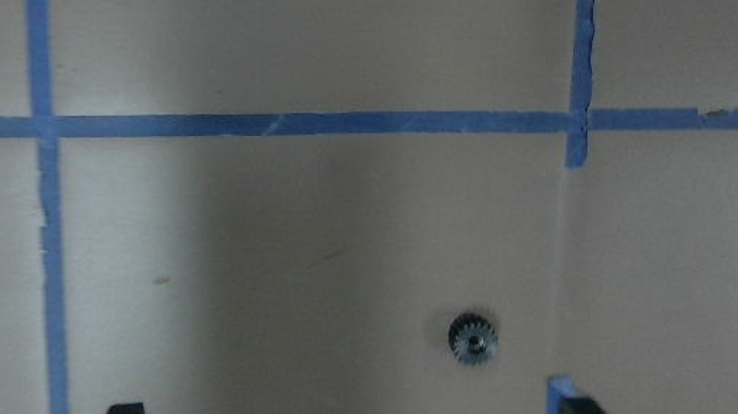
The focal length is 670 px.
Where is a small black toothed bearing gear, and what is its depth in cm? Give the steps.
Location: (472, 333)
Endpoints: (473, 313), (473, 365)
Apparent span = 365 - 313 = 52 px
True span ≈ 2.3 cm
Depth = focal length × true span / apparent span = 670 × 2.3 / 52 = 29.6 cm
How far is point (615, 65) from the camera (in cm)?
25.9
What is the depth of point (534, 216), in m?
0.267
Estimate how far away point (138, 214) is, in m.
0.267
